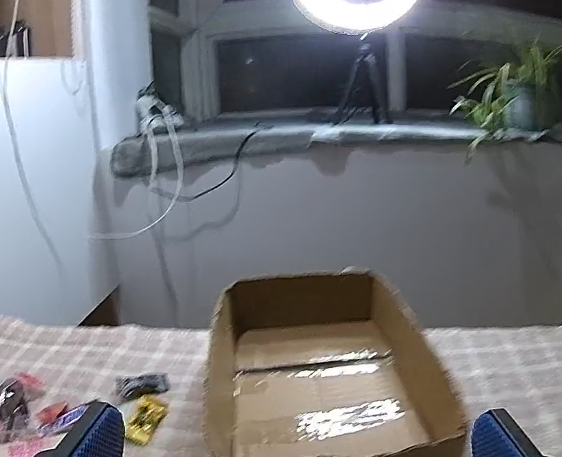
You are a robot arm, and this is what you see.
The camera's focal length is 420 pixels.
Let me know the depth of the spot at column 367, row 351. I need it in mm.
Answer:
about 401 mm
Give me the direct distance from the box at column 327, row 398 to the spot at column 367, row 351. I need it in mm.
Answer:
about 79 mm
Which is at less depth: the spot at column 12, row 393 or the spot at column 266, row 47?
Answer:
the spot at column 12, row 393
